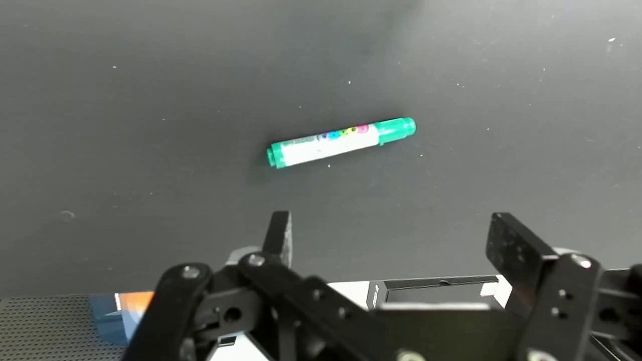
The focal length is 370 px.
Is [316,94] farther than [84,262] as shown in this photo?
No

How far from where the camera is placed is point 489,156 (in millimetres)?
341

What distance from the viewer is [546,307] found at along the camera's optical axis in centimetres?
8.8

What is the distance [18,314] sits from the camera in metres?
0.680

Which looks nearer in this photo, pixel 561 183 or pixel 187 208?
pixel 187 208

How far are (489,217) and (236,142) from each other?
0.866 ft

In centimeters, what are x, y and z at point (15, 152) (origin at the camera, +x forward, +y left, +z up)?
(24.9, 20.7, 2.0)

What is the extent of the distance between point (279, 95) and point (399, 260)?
210 mm

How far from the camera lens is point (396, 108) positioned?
0.976ft

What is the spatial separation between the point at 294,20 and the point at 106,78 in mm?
130

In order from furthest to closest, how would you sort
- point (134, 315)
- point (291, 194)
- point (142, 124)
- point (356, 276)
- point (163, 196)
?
point (134, 315) > point (356, 276) > point (291, 194) > point (163, 196) > point (142, 124)

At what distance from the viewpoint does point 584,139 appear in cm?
35.7

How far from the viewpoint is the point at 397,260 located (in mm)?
375

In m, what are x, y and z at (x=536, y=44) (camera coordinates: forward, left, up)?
(0.300, -0.174, 0.112)

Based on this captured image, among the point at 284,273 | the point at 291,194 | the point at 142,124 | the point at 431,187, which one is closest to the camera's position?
the point at 284,273

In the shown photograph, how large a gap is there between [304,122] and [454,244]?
0.695 ft

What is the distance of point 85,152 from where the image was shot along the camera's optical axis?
25.9 cm

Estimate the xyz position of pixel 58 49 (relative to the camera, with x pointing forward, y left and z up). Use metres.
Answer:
(0.228, 0.163, 0.082)

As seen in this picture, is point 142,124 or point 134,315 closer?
point 142,124

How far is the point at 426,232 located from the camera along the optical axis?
367mm

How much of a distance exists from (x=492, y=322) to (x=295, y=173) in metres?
0.226

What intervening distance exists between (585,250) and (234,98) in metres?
0.435

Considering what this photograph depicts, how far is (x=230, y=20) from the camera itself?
0.793 feet
